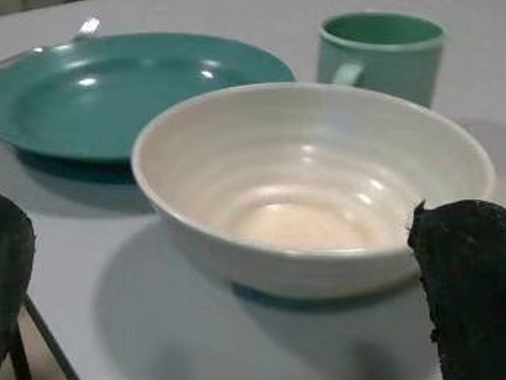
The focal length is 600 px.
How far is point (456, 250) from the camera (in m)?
0.08
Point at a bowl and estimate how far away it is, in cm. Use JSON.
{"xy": [308, 179], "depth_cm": 31.7}
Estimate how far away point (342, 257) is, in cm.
21.6
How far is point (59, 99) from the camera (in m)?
0.47
